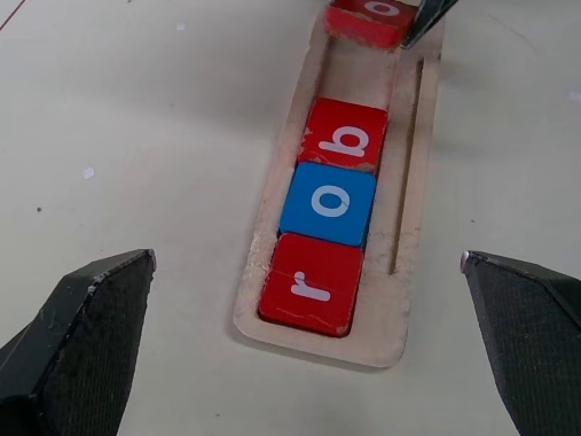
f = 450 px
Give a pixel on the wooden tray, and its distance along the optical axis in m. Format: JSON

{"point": [414, 186], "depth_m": 0.18}

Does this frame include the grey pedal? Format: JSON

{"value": false}

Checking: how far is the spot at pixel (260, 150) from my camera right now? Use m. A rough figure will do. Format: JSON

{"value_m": 0.19}

